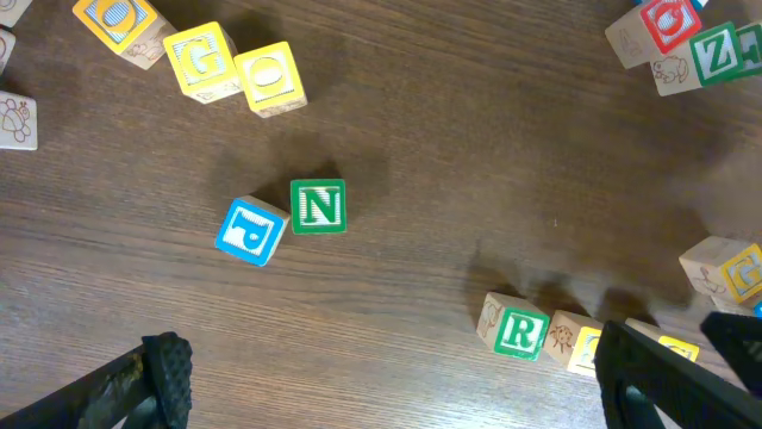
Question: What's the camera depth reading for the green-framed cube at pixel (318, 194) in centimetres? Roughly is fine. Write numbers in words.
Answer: Twenty-two centimetres

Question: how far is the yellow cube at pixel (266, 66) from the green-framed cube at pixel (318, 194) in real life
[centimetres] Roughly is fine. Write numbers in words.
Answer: Seven centimetres

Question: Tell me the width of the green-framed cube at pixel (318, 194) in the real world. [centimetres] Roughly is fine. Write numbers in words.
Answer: Three centimetres

